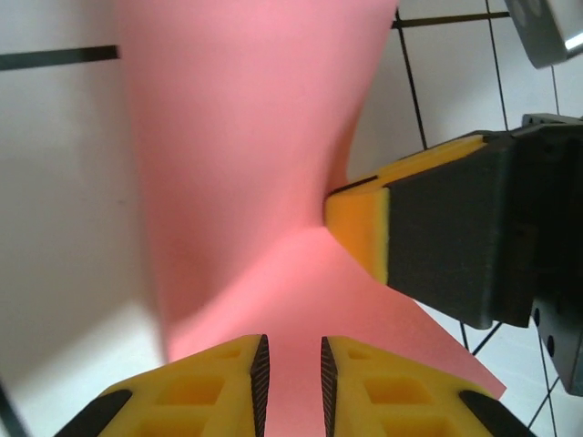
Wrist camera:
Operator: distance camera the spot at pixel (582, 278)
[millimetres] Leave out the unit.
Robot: 98
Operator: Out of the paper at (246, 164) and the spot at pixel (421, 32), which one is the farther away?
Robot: spot at pixel (421, 32)
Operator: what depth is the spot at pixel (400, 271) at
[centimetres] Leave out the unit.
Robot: 12.2
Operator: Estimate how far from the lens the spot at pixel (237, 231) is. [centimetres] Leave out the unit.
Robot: 13.0
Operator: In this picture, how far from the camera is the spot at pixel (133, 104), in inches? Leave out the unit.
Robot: 4.3
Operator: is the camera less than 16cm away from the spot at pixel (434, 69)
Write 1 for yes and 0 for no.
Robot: 0
